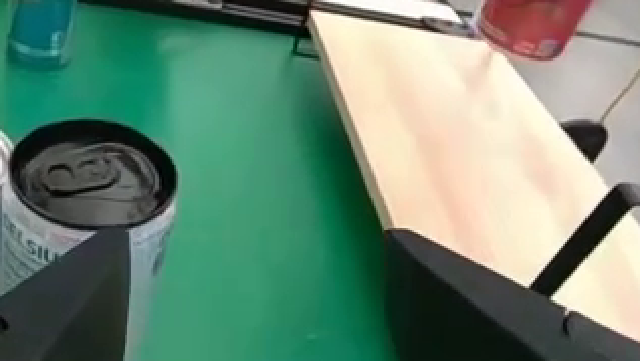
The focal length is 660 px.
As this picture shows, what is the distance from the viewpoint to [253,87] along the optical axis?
1.895 feet

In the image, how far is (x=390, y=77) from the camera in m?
0.57

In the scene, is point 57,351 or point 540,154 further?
point 540,154

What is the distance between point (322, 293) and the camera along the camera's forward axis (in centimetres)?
42.2

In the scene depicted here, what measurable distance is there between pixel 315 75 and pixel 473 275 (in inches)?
21.50

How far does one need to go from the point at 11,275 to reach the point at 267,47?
466 millimetres

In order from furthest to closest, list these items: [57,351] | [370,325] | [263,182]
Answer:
[263,182] > [370,325] > [57,351]

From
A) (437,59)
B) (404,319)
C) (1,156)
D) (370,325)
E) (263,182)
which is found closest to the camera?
(404,319)

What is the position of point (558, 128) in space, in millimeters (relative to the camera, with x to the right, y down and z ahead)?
(195, -45, 593)

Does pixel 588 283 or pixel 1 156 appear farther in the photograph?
pixel 588 283

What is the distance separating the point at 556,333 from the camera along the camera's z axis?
77 mm

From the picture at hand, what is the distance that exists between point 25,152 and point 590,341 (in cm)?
17.6

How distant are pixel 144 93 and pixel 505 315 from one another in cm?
47.4

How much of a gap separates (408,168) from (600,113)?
2673 millimetres

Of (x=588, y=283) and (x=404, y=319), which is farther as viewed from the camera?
(x=588, y=283)

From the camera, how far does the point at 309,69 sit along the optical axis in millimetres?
633

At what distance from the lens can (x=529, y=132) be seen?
571mm

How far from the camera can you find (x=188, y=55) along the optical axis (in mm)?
584

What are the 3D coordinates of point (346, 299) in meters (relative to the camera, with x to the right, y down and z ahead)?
(0.014, 0.074, 0.424)

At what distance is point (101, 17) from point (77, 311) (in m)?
0.57

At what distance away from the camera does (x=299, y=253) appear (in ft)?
1.45

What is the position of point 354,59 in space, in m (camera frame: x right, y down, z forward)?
(0.027, -0.104, 0.573)

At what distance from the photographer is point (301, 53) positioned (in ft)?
2.13
